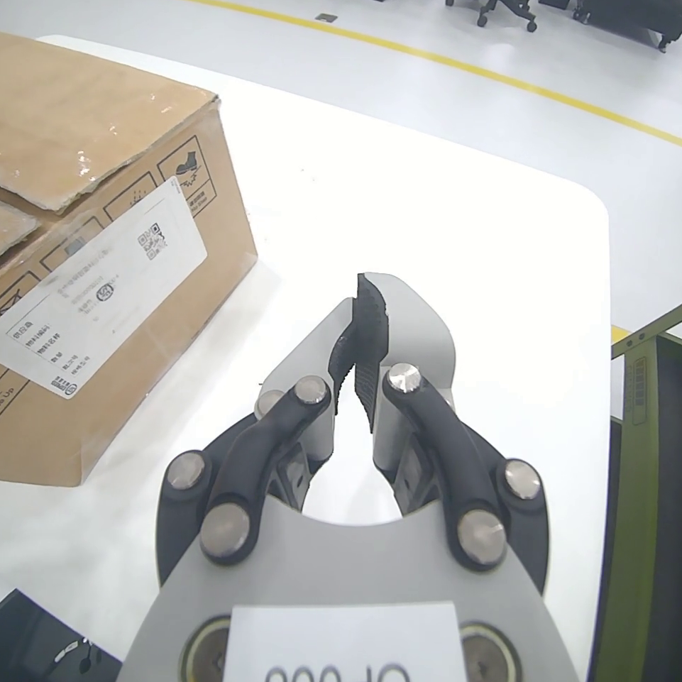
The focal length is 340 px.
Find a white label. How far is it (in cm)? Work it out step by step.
Location: (91, 286)
Edges: (18, 373), (190, 214)
Size in pixels = √((190 − 18)² + (373 − 214)²) = 234 px
True size ≈ 12.7 cm
Depth = focal length × true size ÷ size in pixels = 340 × 12.7 ÷ 234 = 18.5 cm
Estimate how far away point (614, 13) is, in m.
2.383
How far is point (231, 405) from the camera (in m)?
0.270
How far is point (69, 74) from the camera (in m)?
0.208
